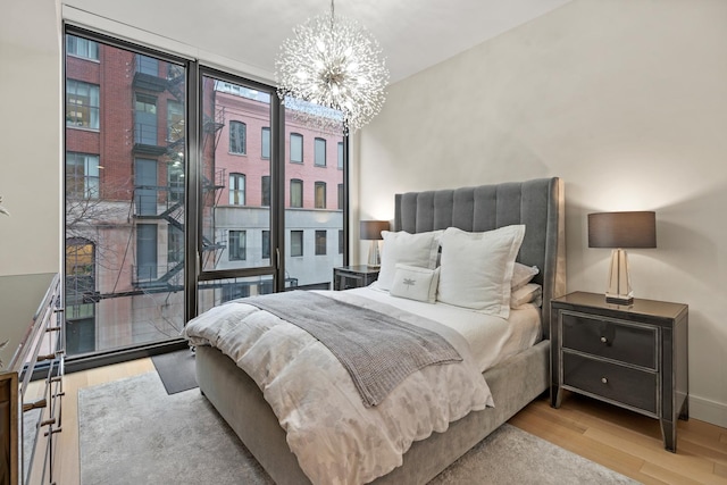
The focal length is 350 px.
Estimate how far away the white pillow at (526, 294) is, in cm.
259.8
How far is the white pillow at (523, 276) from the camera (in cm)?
262.3
